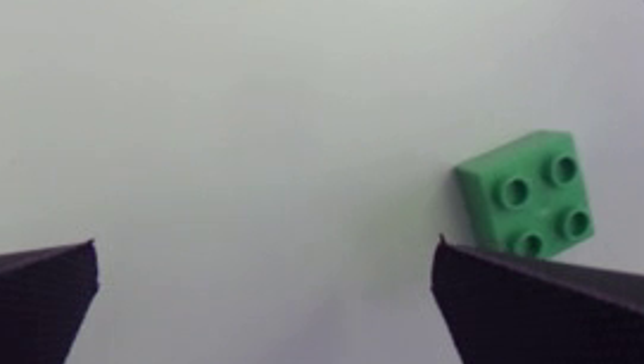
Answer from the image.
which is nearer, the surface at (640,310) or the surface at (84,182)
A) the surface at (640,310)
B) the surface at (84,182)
A
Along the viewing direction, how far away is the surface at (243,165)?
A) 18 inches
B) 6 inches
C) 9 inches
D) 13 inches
B
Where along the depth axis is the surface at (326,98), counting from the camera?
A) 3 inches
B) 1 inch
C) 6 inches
C
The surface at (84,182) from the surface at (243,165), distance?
2 inches
